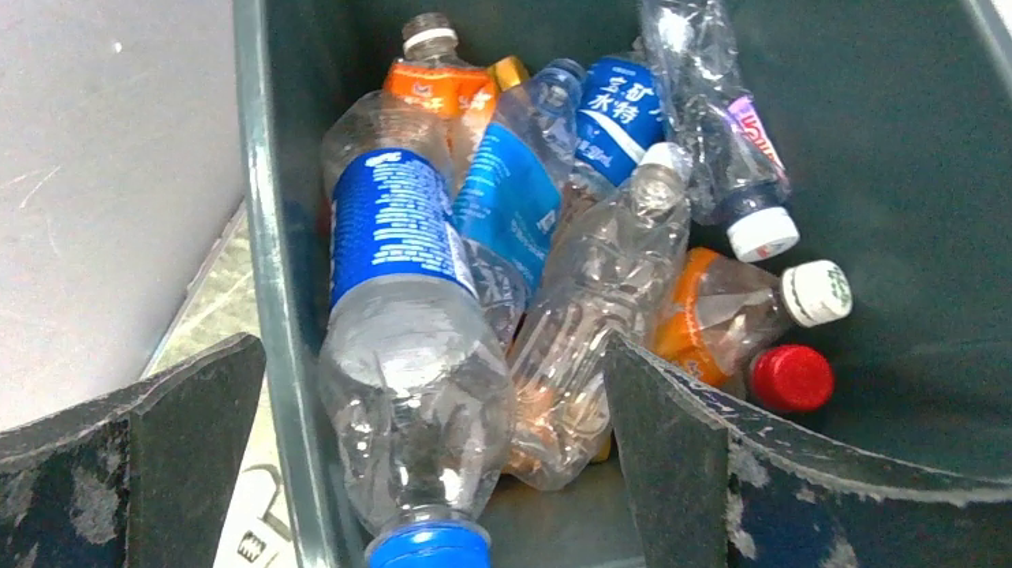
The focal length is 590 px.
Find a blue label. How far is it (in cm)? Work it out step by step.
Pixel: (620, 109)
Endpoints: (620, 59), (620, 183)
Apparent size = 183 − 59 = 124 px
Actual size ≈ 7.8 cm
Depth = focal length × actual size ÷ apparent size = 590 × 7.8 ÷ 124 = 37.1 cm
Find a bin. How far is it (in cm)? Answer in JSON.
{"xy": [885, 74], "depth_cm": 25.4}
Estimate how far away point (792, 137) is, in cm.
31.4
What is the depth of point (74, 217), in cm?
39.2
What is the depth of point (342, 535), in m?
0.167
